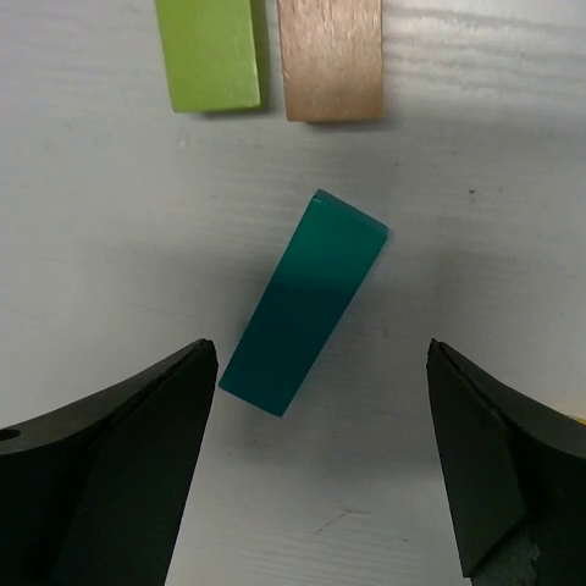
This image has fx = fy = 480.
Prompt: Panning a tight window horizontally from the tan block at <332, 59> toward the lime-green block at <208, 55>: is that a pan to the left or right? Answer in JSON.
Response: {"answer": "left"}

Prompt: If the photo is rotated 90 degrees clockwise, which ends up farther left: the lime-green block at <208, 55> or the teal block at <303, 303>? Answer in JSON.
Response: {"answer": "the teal block"}

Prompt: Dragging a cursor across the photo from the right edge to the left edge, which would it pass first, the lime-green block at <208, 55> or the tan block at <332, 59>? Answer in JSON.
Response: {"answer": "the tan block"}

